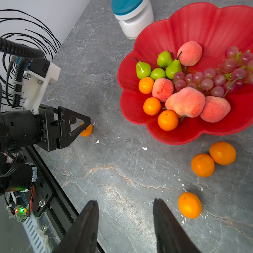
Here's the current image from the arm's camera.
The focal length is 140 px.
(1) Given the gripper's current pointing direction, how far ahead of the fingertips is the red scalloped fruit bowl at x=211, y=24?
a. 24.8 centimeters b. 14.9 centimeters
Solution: a. 24.8 centimeters
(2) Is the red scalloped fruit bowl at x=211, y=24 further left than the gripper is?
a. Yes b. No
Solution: b. No
